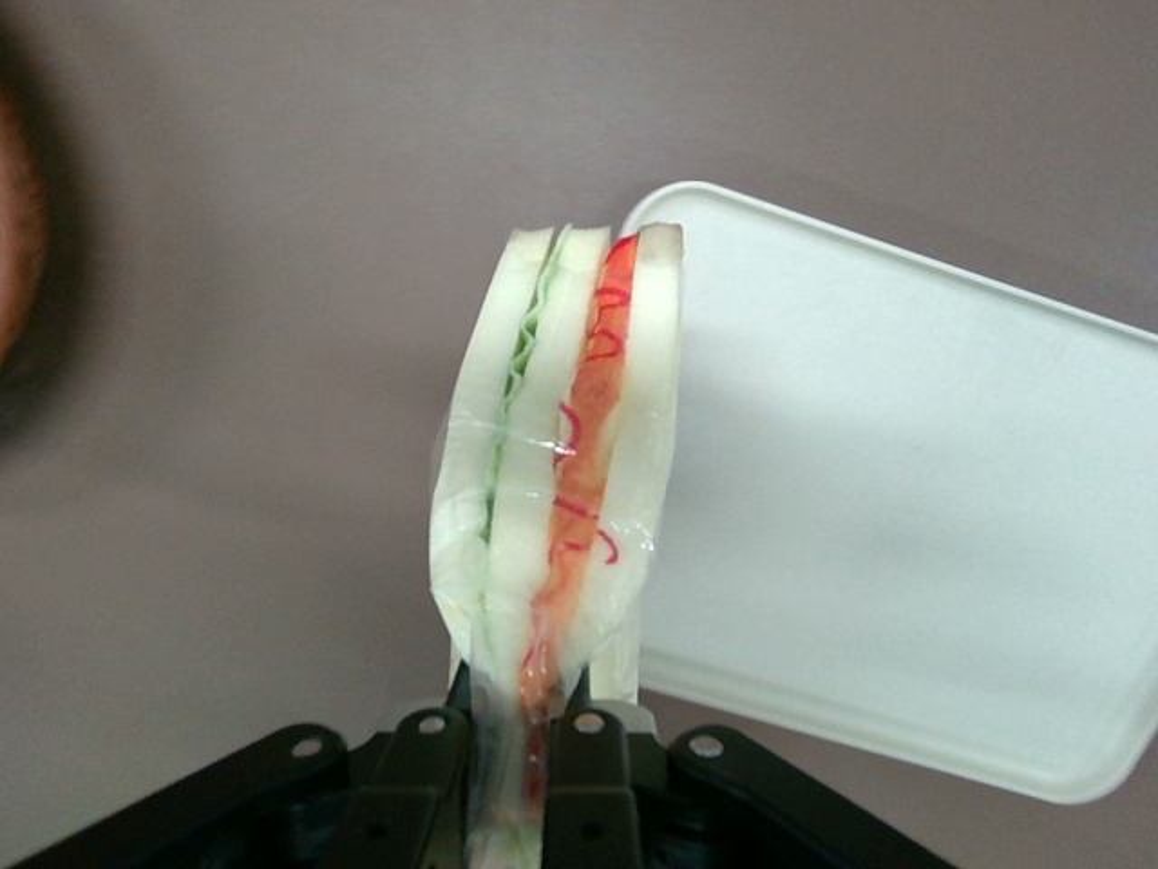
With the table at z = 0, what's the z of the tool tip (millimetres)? Around 215 mm.
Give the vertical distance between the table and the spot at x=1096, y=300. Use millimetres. Around 0 mm.
